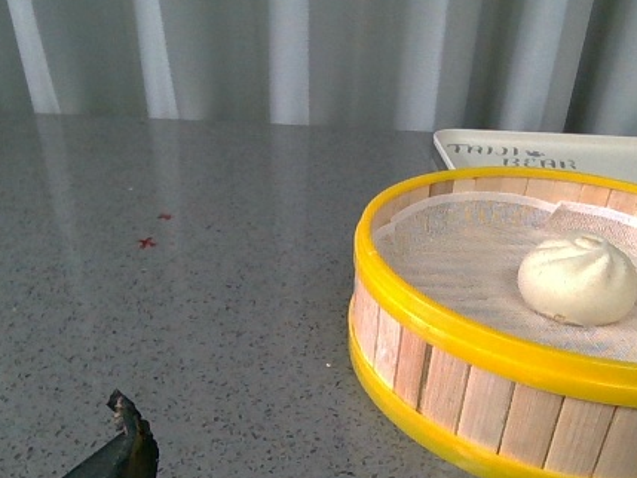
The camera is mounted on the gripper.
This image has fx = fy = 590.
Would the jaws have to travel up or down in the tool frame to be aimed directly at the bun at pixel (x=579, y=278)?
Down
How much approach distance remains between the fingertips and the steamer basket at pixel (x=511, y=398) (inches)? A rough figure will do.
4 in
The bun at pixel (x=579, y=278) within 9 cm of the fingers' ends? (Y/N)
N
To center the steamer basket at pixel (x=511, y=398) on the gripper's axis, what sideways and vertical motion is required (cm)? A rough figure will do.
Right: 5 cm, down: 7 cm
